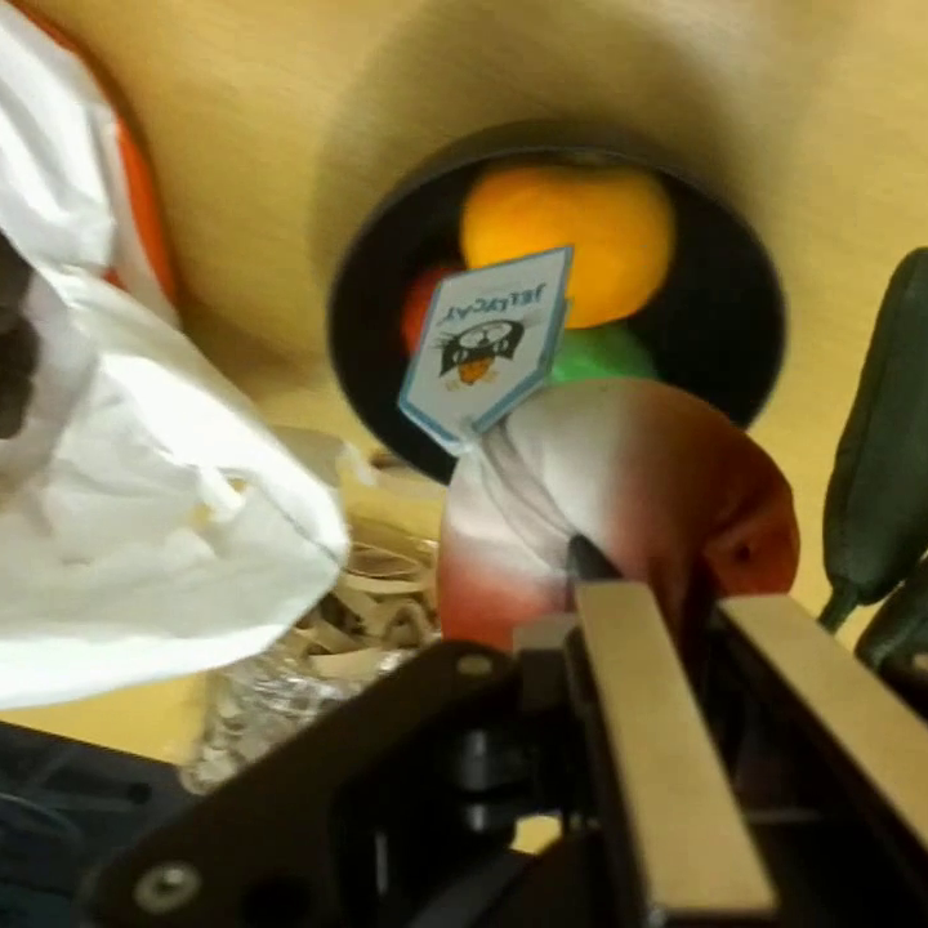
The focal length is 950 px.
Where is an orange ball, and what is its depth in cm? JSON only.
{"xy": [539, 208], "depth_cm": 31.9}
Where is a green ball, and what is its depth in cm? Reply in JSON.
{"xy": [601, 352], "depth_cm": 35.5}
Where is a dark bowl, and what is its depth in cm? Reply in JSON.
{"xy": [704, 326], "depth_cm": 39.4}
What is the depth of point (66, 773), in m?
1.906
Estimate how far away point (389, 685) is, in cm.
11.4
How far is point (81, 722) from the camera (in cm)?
78.5
